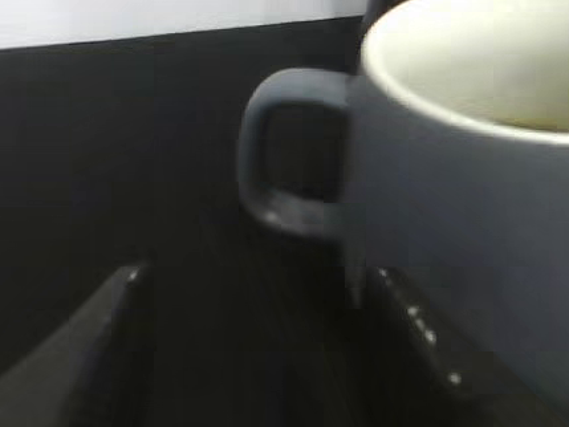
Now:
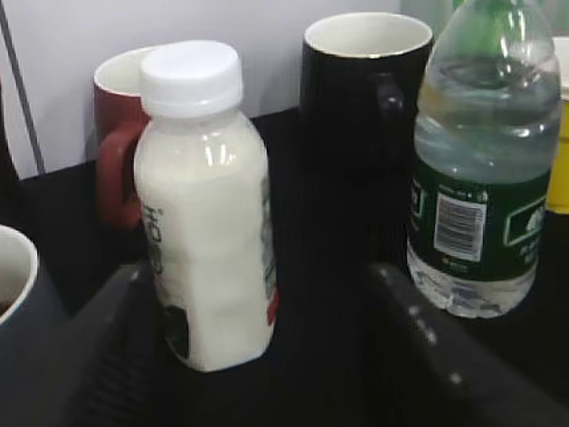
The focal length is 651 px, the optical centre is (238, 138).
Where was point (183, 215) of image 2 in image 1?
out of view
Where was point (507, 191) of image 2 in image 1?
out of view
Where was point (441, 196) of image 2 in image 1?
out of view
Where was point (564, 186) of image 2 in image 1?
out of view
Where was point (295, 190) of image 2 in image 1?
out of view
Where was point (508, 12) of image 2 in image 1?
out of view
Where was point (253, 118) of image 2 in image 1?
out of view
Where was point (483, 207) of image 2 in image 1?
out of view
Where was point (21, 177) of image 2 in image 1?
out of view
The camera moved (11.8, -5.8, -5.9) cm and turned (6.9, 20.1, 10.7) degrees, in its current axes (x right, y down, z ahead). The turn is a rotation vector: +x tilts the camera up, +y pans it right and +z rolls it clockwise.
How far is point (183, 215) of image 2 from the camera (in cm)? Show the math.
Same point in image 1: out of view, so can't triangulate
Estimated depth ≈ 24.9 cm
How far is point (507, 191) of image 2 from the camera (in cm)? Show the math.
Same point in image 1: out of view, so can't triangulate
Estimated depth ≈ 27.5 cm
